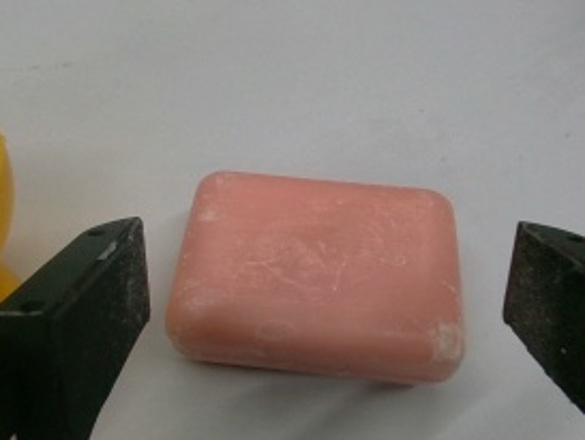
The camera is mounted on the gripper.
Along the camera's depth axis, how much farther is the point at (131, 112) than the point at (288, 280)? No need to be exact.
About 70 millimetres
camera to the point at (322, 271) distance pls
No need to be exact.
About 122 millimetres
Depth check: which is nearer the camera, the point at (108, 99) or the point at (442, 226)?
The point at (442, 226)
